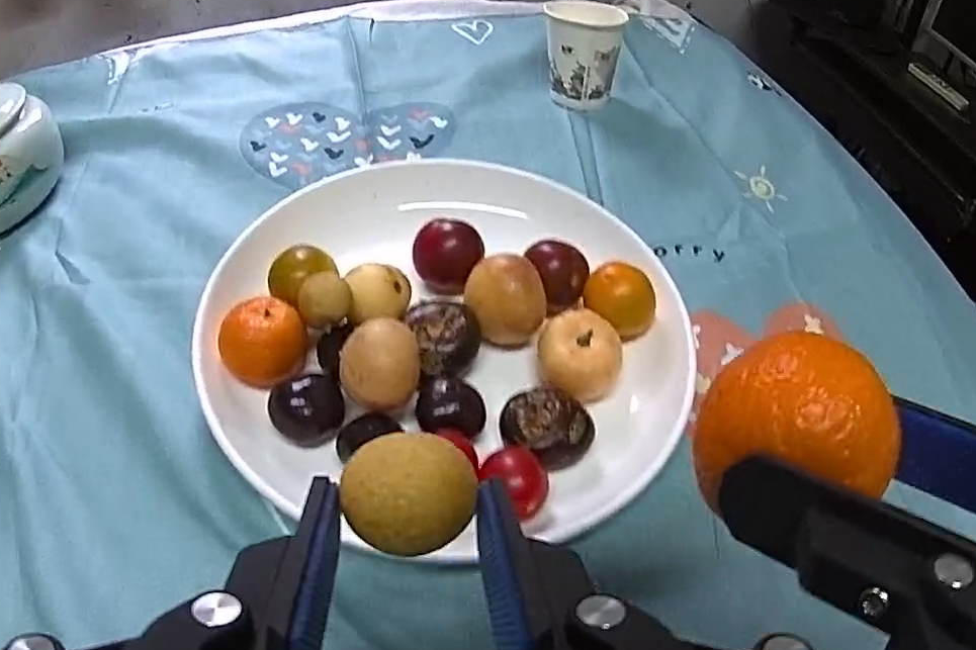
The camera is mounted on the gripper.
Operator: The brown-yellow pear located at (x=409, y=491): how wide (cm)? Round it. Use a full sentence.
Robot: To fit around the brown-yellow pear located at (x=409, y=491), the fingers should spread 3 centimetres.
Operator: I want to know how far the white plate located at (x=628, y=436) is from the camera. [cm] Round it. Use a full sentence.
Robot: The white plate located at (x=628, y=436) has a depth from the camera of 28 centimetres.
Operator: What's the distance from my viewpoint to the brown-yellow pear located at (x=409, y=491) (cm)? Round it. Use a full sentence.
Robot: The range from the camera to the brown-yellow pear located at (x=409, y=491) is 11 centimetres.
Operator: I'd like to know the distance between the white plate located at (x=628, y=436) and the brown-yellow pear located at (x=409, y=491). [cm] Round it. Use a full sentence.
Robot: The direct distance between the white plate located at (x=628, y=436) and the brown-yellow pear located at (x=409, y=491) works out to 20 centimetres.
